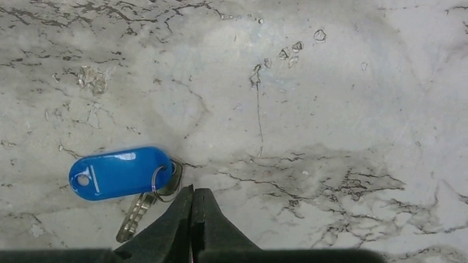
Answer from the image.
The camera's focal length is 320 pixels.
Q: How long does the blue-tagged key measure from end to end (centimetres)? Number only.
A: 4.9
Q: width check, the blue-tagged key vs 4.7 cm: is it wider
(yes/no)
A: no
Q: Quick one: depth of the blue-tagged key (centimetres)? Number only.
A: 15.1
